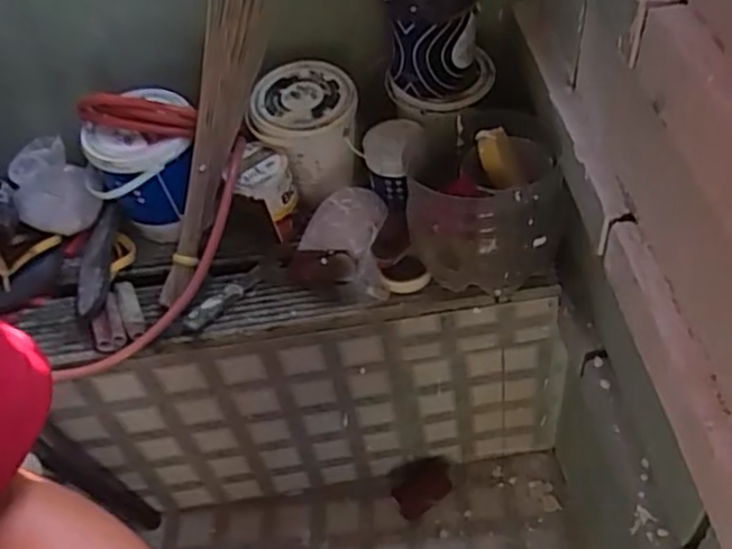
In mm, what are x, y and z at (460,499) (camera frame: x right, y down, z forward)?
(196, 462, 1467)

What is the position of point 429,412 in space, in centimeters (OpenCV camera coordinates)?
(12.2, 26.1, 135.7)

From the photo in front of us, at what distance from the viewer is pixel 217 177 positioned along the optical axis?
1.197 m

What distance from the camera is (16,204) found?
1269mm

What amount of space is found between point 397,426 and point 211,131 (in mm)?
630

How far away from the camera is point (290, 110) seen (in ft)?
3.987

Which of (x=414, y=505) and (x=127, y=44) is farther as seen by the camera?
(x=414, y=505)

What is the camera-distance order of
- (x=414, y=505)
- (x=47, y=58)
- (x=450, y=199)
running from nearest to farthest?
(x=450, y=199)
(x=47, y=58)
(x=414, y=505)

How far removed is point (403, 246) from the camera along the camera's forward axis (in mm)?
1180

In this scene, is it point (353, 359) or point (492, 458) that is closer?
point (353, 359)

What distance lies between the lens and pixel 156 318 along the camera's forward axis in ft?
3.900

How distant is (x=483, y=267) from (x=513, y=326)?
19.9 centimetres

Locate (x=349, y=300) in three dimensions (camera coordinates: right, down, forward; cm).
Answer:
(-2.3, 4.2, 116.5)

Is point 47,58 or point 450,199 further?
point 47,58

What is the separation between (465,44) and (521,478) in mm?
886

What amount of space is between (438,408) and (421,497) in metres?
0.239

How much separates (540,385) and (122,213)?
0.802 metres

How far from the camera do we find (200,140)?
46.06 inches

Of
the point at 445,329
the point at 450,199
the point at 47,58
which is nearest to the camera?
the point at 450,199

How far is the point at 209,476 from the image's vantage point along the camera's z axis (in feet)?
4.735

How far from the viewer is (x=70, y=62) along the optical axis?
1.337 meters

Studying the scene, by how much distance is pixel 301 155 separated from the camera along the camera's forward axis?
1.226 m

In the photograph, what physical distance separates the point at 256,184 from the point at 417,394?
1.540 feet
